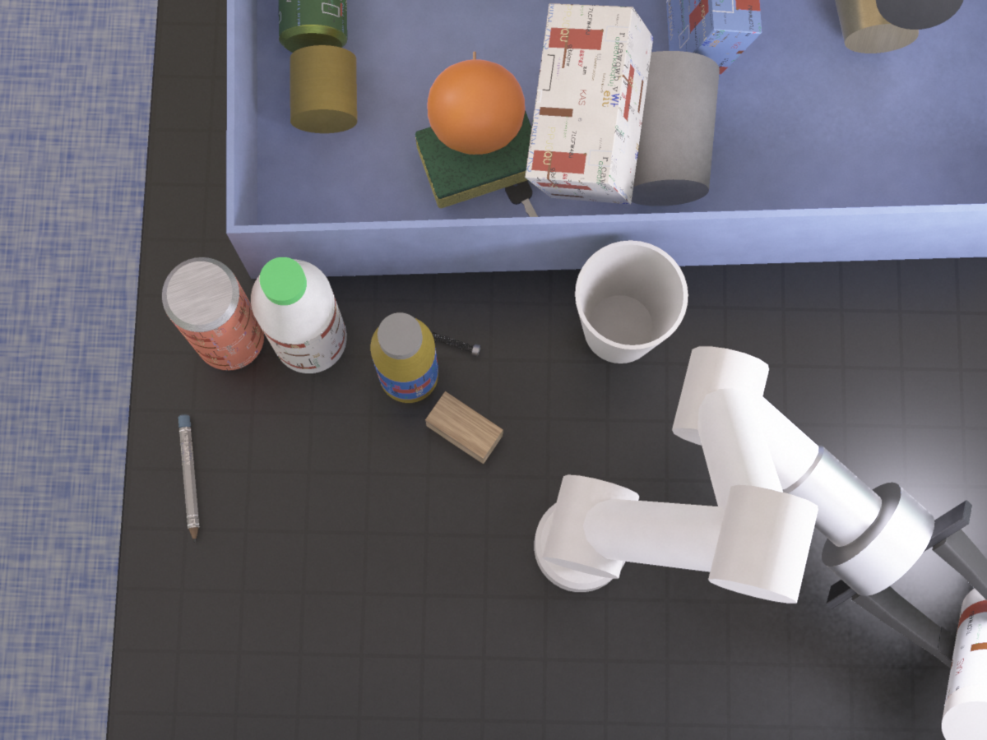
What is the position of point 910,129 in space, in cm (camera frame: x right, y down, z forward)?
(32.8, -19.0, 125.8)

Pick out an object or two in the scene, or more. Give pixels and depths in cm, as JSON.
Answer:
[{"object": "bottle", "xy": [298, 315], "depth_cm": 108.5}, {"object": "cup", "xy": [629, 299], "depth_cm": 122.7}]

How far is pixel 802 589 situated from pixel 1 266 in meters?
1.294

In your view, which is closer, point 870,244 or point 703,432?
point 703,432

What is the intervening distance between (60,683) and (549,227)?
114.0cm

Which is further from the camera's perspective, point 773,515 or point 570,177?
point 570,177

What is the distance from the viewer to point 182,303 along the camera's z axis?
3.578 feet

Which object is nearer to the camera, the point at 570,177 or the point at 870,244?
the point at 570,177

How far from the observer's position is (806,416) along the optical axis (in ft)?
3.977

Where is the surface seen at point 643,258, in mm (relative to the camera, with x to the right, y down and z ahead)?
(109, -81, 1155)

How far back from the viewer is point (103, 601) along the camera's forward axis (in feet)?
6.564

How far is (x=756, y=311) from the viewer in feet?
4.033

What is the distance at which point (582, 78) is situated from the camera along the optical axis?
43.84 inches

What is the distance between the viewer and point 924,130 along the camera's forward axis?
125.8 cm

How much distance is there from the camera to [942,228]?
3.811 feet

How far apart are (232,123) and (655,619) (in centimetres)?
47.4

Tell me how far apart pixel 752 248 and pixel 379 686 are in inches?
16.80

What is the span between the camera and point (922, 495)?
1200 mm
